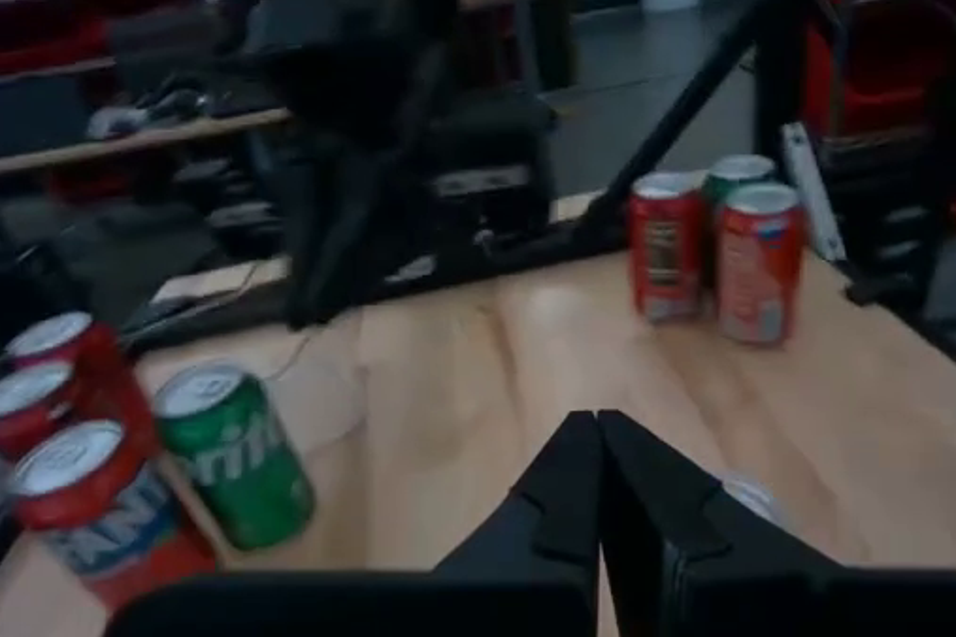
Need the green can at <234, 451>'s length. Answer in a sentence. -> At its longest, the green can at <234, 451> measures roughly 12.7 cm.
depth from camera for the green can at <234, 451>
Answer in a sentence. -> The green can at <234, 451> lies at roughly 36.2 cm from the camera.
